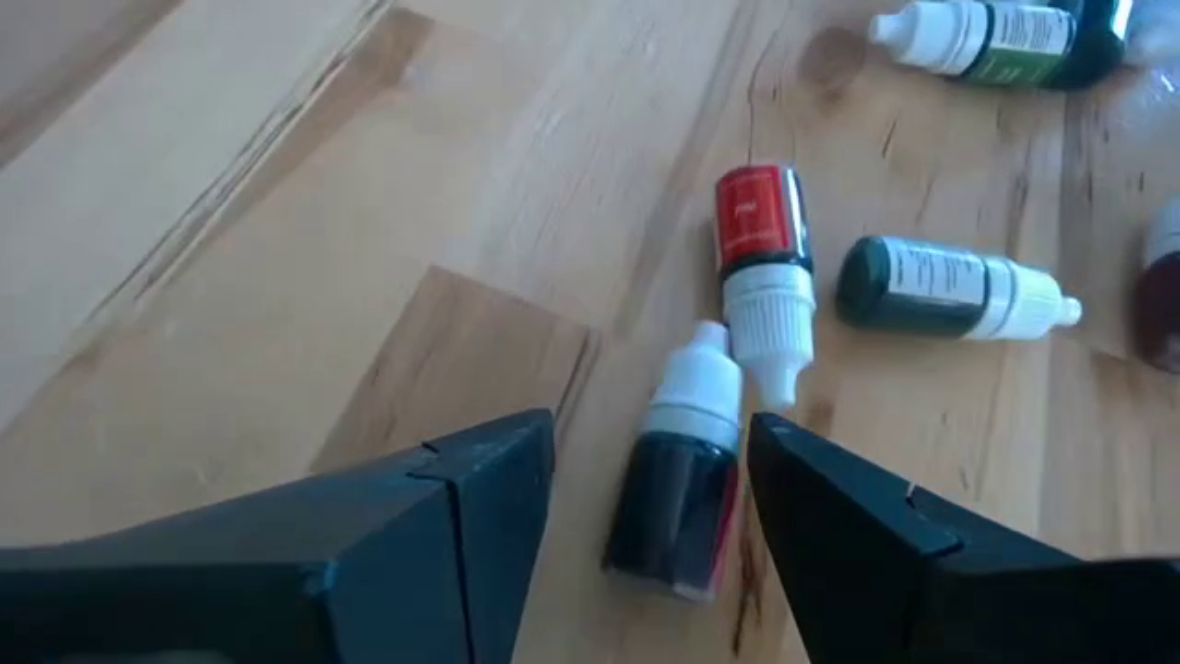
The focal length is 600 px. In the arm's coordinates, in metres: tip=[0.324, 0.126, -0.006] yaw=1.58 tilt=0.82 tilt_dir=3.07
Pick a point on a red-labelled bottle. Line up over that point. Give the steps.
Red-labelled bottle: pixel (764, 249)
Where the gripper would land: (658, 439)
Offset right in the picture ≈ 0.019 m
Offset up in the picture ≈ 0.034 m
Picture right, in the arm's axes = (cos(yaw), sin(yaw)) = (cos(1.58), sin(1.58)) = (-0.009, 1.000)
Picture up, in the arm's axes = (-sin(yaw), cos(yaw)) = (-1.000, -0.009)
Move = offset right · picture right + offset up · picture up = 0.019 · (-0.009, 1.000) + 0.034 · (-1.000, -0.009) = (-0.034, 0.019) m
New position = tip + move = (0.324, 0.126) + (-0.034, 0.019) = (0.290, 0.145) m
Distance to move = √((-0.034)² + 0.019²) = 0.039 m
Already lined up (within 0.02 m)? 0.039 ≥ 0.02, so no
